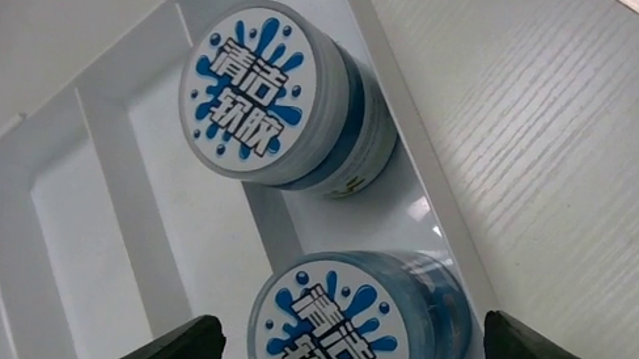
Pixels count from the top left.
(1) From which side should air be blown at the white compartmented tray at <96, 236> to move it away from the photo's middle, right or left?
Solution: Right.
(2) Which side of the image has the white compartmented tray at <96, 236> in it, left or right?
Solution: Left.
